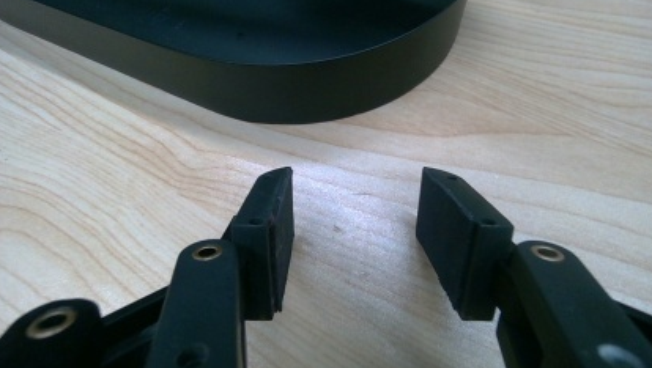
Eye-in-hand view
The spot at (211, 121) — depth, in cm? 14.0 cm
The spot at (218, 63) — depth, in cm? 11.3 cm
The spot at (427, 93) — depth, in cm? 13.9 cm
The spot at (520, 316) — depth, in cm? 6.4 cm
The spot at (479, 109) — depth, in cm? 13.3 cm
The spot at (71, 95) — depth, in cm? 15.5 cm
